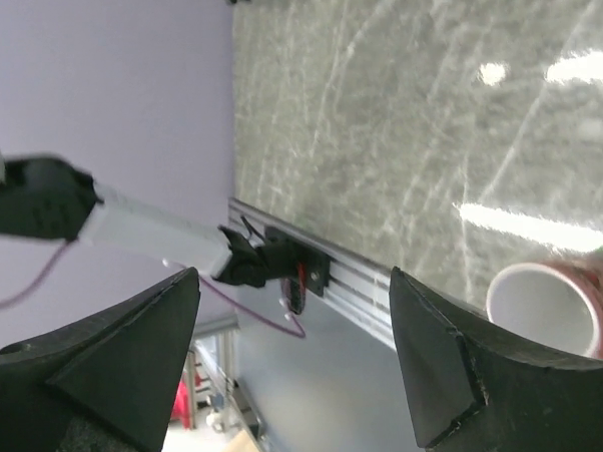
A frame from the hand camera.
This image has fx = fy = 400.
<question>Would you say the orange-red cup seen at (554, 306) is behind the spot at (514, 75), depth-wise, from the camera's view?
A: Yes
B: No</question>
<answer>B</answer>
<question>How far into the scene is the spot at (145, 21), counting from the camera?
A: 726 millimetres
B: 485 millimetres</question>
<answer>A</answer>
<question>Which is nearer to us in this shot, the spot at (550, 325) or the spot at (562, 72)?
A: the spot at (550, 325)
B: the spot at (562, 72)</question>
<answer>A</answer>
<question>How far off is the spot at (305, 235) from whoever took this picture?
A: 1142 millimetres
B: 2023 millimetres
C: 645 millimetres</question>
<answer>C</answer>
